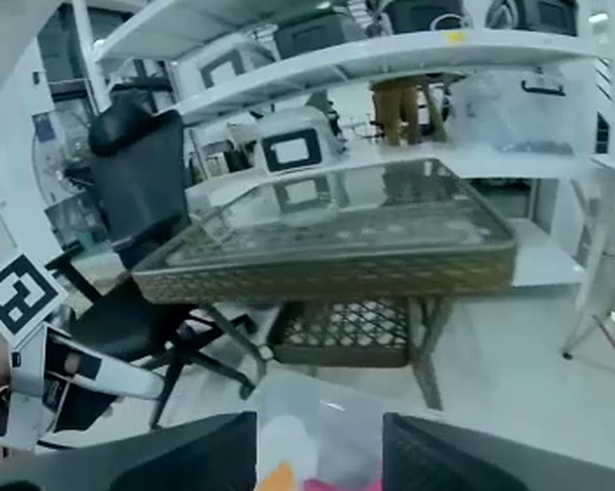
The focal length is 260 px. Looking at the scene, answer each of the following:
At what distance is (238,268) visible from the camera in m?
0.354

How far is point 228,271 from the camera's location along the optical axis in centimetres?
36.2

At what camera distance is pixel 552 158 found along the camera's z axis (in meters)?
0.752

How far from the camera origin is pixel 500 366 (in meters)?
0.726

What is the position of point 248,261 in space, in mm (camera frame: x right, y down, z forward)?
(-78, 20, 352)

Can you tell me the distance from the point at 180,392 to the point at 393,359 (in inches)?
36.36

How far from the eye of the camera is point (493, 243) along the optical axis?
25.1 cm

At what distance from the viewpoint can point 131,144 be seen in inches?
36.52

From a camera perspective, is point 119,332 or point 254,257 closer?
point 254,257

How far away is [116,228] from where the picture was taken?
1.001 metres

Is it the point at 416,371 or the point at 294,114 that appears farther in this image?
the point at 294,114

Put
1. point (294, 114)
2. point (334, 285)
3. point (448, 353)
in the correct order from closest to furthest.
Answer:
point (334, 285)
point (448, 353)
point (294, 114)

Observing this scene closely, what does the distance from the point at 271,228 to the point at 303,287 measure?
170 millimetres

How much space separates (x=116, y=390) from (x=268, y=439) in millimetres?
506

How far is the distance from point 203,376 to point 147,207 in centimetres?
73.1

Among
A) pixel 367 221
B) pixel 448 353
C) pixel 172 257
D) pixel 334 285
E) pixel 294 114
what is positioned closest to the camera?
pixel 334 285

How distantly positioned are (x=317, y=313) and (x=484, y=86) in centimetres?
104.3

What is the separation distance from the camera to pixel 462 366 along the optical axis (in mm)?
780

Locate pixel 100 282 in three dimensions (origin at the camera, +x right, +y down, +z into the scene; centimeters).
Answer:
(-185.3, 26.3, 203.7)

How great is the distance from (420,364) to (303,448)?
1.284 ft

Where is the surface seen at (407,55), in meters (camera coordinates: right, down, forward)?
(0.306, -0.619, 0.745)

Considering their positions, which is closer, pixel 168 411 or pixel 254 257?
pixel 254 257

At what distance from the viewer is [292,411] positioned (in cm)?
59.9
